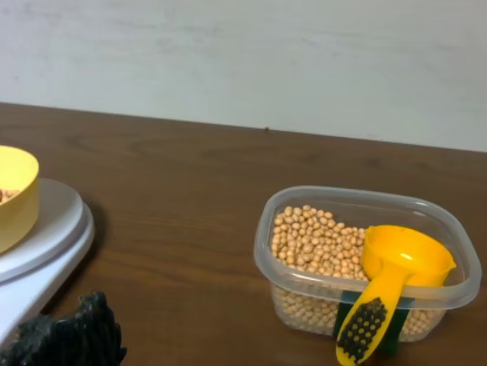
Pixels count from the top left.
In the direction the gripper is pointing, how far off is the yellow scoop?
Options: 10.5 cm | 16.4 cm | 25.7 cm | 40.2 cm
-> 16.4 cm
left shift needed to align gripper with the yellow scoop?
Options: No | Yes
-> No
